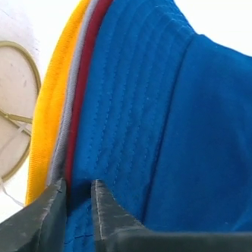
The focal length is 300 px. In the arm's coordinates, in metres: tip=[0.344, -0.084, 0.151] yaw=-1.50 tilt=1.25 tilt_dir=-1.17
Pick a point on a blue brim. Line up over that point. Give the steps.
Blue brim: pixel (77, 188)
Where the gripper would land: (79, 185)
Gap right in the picture ≈ -0.005 m
Gap up in the picture ≈ 0.003 m
Picture right, in the arm's axes = (cos(yaw), sin(yaw)) = (cos(-1.50), sin(-1.50)) = (0.071, -0.997)
Picture up, in the arm's axes = (-sin(yaw), cos(yaw)) = (0.997, 0.071)
Move = gap right × picture right + gap up × picture up = -0.005 × (0.071, -0.997) + 0.003 × (0.997, 0.071) = (0.003, 0.005) m
Target = tip + move = (0.344, -0.084) + (0.003, 0.005) = (0.347, -0.079) m
Length of the move = √(0.003² + 0.005²) = 0.006 m
Lined up to begin with (within 0.02 m)? 0.006 < 0.02, so yes
